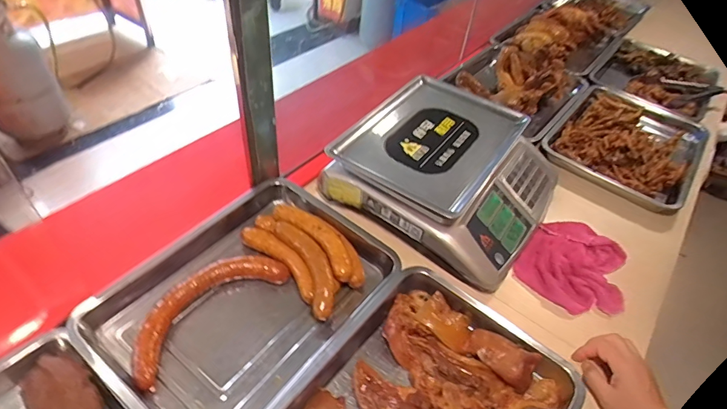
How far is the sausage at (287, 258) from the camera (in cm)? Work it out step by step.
Edges: (243, 228), (313, 295)
True span ≈ 14.8 cm
Span in the image = sqrt((313 - 243)^2 + (295 - 228)^2) = 97 px
Focal length ≈ 430 px
Distance = focal length * true span / span in the image = 430 * 14.8 / 97 = 65.6 cm
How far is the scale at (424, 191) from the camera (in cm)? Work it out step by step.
Edges: (337, 136), (523, 248)
True span ≈ 39.4 cm
Span in the image = sqrt((523 - 337)^2 + (248 - 136)^2) = 217 px
Distance = focal length * true span / span in the image = 430 * 39.4 / 217 = 78.1 cm
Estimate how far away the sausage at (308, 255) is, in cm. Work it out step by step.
Edges: (259, 215), (327, 319)
True span ≈ 18.6 cm
Span in the image = sqrt((327 - 259)^2 + (319 - 215)^2) = 124 px
Distance = focal length * true span / span in the image = 430 * 18.6 / 124 = 64.5 cm
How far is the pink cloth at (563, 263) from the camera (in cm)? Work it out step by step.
Edges: (512, 265), (624, 265)
True span ≈ 18.9 cm
Span in the image = 624 - 512 = 112 px
Distance = focal length * true span / span in the image = 430 * 18.9 / 112 = 72.6 cm
